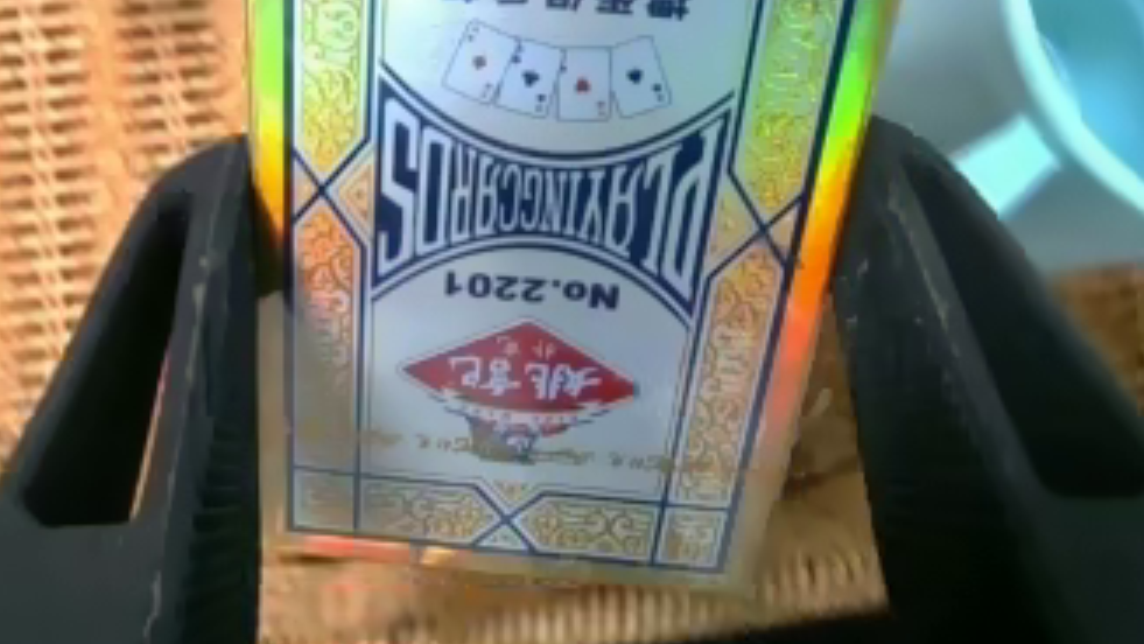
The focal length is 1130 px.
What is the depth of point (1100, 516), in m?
0.075
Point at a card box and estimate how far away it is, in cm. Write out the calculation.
Pixel: (554, 155)
Endpoints: (251, 116), (851, 166)
Apparent span = sqrt((851 - 251)^2 + (166 - 116)^2) = 602 px
Physical span ≈ 5.6 cm
Depth = focal length * physical span / apparent span = 1130 * 5.6 / 602 = 10.5 cm
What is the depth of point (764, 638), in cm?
23.9
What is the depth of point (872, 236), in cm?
10.6
